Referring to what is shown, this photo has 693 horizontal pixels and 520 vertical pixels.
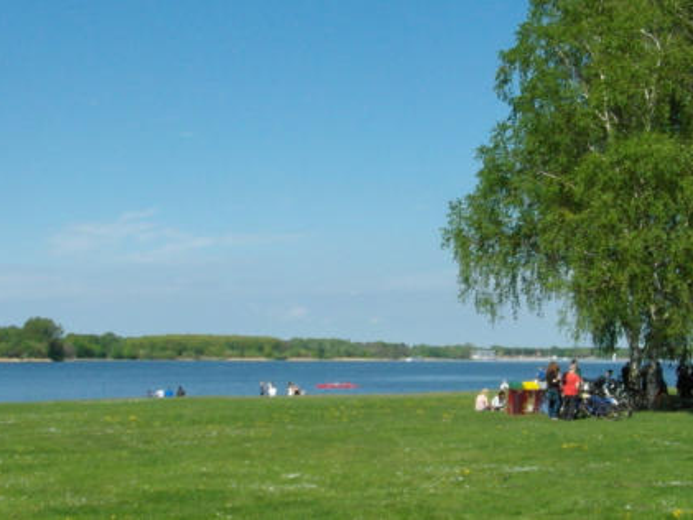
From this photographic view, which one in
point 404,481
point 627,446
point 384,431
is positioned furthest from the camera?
point 384,431

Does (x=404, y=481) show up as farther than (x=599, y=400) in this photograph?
No

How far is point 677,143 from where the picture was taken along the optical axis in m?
32.6

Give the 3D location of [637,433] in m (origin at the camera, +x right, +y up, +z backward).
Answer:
(6.07, -3.62, -25.08)

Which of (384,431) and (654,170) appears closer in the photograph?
(384,431)

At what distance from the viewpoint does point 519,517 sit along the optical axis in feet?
47.6

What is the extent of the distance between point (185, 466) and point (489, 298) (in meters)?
18.6

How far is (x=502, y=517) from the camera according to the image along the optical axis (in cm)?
1452

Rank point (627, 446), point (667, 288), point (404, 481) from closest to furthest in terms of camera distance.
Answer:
point (404, 481) < point (627, 446) < point (667, 288)

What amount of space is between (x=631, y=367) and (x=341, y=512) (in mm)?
22650

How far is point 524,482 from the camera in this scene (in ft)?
57.4

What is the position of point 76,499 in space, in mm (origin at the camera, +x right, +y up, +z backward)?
(-3713, -3297, -16609)

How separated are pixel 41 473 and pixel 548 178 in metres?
20.3

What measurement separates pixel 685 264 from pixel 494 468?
1405 cm

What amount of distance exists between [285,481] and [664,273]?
17.1 metres

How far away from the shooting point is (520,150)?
121 feet

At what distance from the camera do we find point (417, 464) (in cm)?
2007

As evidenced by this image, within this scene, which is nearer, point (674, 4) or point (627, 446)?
point (627, 446)

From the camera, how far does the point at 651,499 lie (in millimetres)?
15522

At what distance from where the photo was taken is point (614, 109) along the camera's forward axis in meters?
35.3

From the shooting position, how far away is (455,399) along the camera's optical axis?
42.8m

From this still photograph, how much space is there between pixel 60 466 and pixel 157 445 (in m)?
3.79

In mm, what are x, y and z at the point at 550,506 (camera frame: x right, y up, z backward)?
(2585, -3115, -15247)
